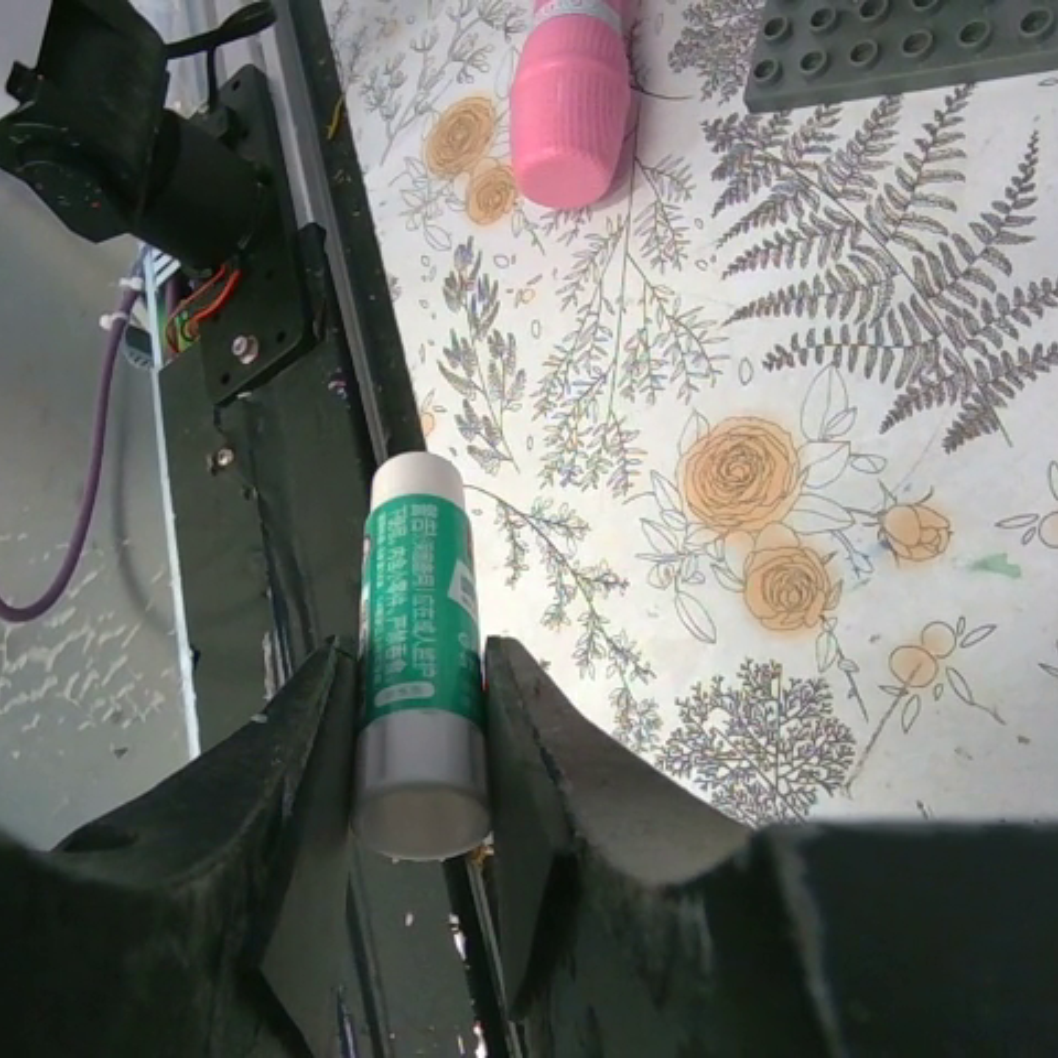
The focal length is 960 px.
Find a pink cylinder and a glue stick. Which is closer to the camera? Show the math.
Pink cylinder: at (571, 98), depth ≈ 34.0 cm
Glue stick: at (422, 792), depth ≈ 12.4 cm
Compare the depths: 12.4 < 34.0
Closer: glue stick
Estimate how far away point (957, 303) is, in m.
0.282
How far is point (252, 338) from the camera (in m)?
0.471
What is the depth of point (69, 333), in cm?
60.1
